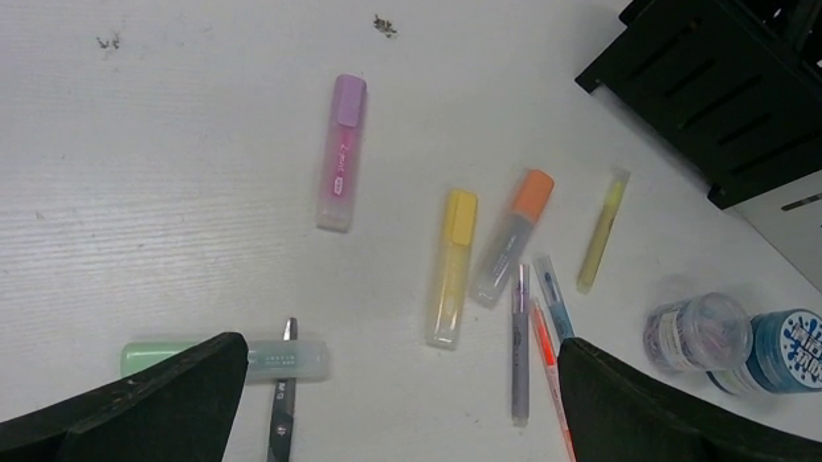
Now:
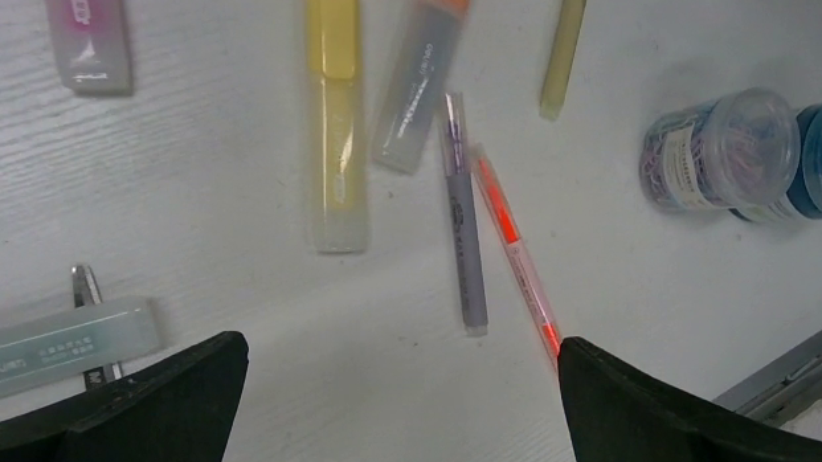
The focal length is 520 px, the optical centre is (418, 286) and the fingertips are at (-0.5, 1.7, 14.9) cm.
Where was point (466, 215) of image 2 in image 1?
[523, 339]
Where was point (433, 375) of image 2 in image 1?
[485, 447]
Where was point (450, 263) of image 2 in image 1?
[508, 371]
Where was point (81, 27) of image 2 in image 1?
[335, 195]
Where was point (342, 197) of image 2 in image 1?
[450, 311]
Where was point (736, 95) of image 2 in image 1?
[705, 295]
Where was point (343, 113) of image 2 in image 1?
[458, 263]
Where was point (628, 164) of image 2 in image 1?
[635, 333]
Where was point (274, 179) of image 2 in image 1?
[410, 294]
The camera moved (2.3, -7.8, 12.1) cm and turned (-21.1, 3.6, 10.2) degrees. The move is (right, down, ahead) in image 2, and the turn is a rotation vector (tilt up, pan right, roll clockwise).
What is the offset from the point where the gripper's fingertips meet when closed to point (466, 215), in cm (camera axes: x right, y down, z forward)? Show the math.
Match in image 1: (523, 339)
Lens distortion: small
Without the rotation = (523, 339) rotated by (21.1, -3.6, -10.2) degrees = (483, 128)
Shift in y = 128 − 215 = -87 px
Pixels from centre = 128 − 286 = -158 px
Depth = (focal length × move down − pixels from centre × move ahead) / shift = (520 × (-7.8) − (-158) × 12.1) / (-87) = (-4056 − (-1911.8)) / (-87) = -2144.2 / (-87) = 24.6 cm
Right of the camera = (x − centre x) × depth / focal length = (466 − 418) × 24.6 / 520 = 2.3 cm
Down from the camera = (y − centre y) × depth / focal length = (215 − 286) × 24.6 / 520 = -3.4 cm
From the fingertips = (right, down, depth) − fingertips = (2.3, -3.4, 24.6) − (-0.5, 1.7, 14.9) = (2.8, -5.1, 9.7) cm
Between the fingers? no
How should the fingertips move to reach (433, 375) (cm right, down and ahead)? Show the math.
Match in image 1: (485, 447)
Lens distortion: small
Without the rotation = (485, 447) rotated by (21.1, -3.6, -10.2) degrees = (459, 240)
Shift in y = 240 − 375 = -135 px
Pixels from centre = 240 − 286 = -46 px
Depth = (focal length × move down − pixels from centre × move ahead) / shift = (520 × (-7.8) − (-46) × 12.1) / (-135) = (-4056 − (-556.6)) / (-135) = -3499.4 / (-135) = 25.9 cm
Right of the camera = (x − centre x) × depth / focal length = (433 − 418) × 25.9 / 520 = 0.7 cm
Down from the camera = (y − centre y) × depth / focal length = (375 − 286) × 25.9 / 520 = 4.4 cm
From the fingertips = (right, down, depth) − fingertips = (0.7, 4.4, 25.9) − (-0.5, 1.7, 14.9) = (1.2, 2.7, 11.0) cm
Between the fingers? no
